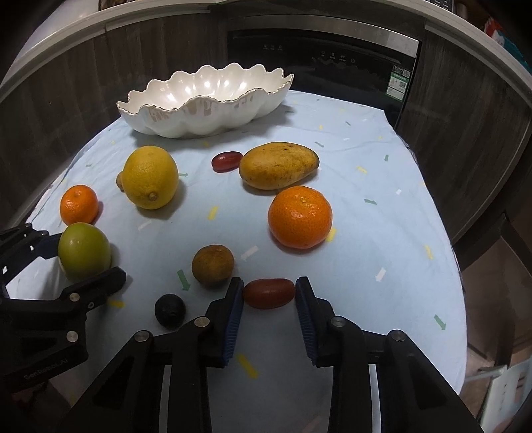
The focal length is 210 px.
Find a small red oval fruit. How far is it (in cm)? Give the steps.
Pixel: (268, 293)
Endpoints: (268, 278), (270, 309)
Size in pixels = √((270 − 268)² + (309 − 278)²) = 31 px
Real size ≈ 1.8 cm
Distance = focal length × real size ÷ size in pixels = 210 × 1.8 ÷ 31 = 12.2 cm
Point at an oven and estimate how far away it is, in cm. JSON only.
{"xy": [332, 60], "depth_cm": 36.4}
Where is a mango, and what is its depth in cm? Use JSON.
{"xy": [277, 164], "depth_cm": 16.1}
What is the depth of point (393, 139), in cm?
25.7
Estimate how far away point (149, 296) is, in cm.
11.6
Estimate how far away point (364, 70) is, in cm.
33.6
